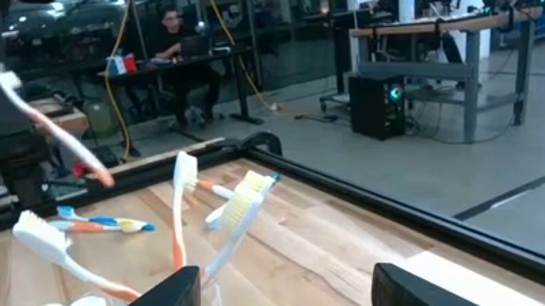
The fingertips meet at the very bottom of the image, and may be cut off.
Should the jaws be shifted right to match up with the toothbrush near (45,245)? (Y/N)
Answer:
N
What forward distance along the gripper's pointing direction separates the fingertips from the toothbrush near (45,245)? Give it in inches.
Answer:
4.3
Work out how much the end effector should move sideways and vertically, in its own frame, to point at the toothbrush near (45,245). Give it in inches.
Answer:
4.6 to the left and 1.5 down
